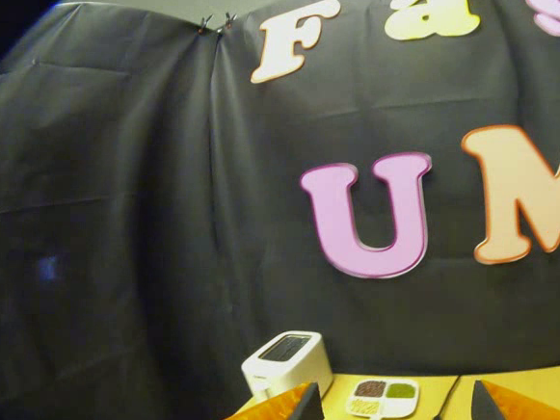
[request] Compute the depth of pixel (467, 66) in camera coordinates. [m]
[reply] Roughly 0.538m.
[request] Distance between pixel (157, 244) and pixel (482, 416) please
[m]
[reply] Roughly 0.869m.
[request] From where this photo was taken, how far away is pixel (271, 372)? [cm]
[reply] Roughly 54.3cm.
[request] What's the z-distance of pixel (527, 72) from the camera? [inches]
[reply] Roughly 17.9in.
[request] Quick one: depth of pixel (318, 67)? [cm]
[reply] Roughly 76.6cm.
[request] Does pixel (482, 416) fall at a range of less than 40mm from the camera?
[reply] Nope.
